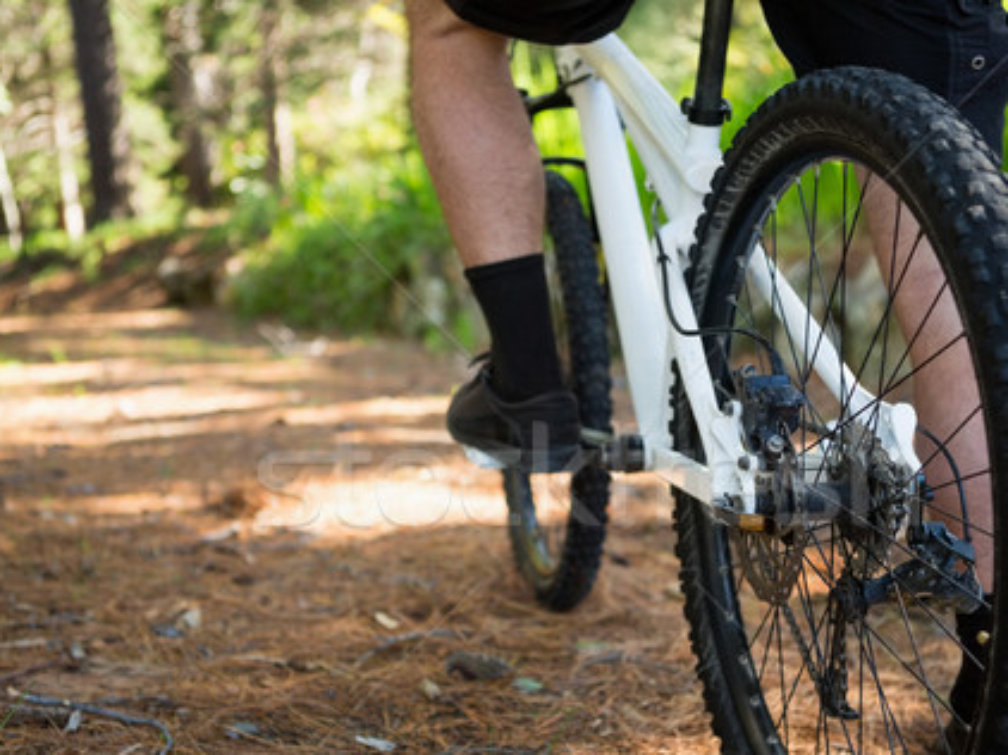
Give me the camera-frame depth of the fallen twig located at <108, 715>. 136 cm.
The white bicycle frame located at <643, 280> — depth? 140 cm.
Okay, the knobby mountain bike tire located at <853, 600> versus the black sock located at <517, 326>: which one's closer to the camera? The knobby mountain bike tire.
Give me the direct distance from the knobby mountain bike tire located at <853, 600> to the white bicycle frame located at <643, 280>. 41 cm.
